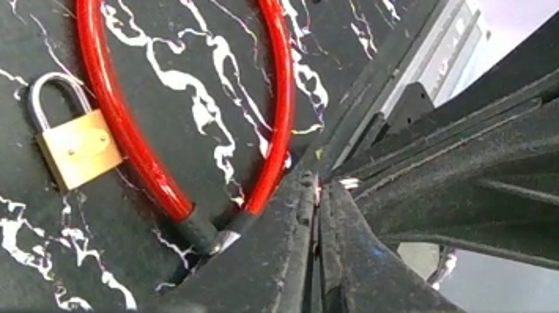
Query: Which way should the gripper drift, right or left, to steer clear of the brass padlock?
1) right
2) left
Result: 1
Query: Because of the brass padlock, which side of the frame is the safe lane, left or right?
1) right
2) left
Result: 1
